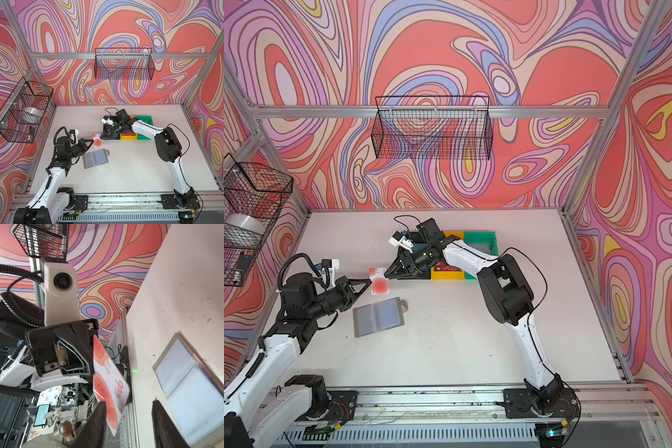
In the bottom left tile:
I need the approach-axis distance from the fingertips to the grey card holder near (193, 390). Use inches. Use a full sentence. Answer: In the gripper's forward direction, the gap from the tips to the grey card holder near (193, 390) measures 3.0 in.
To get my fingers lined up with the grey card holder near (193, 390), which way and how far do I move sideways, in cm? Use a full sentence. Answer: Centering the tool tip on the grey card holder near (193, 390) calls for a sideways translation of 10.3 cm right.
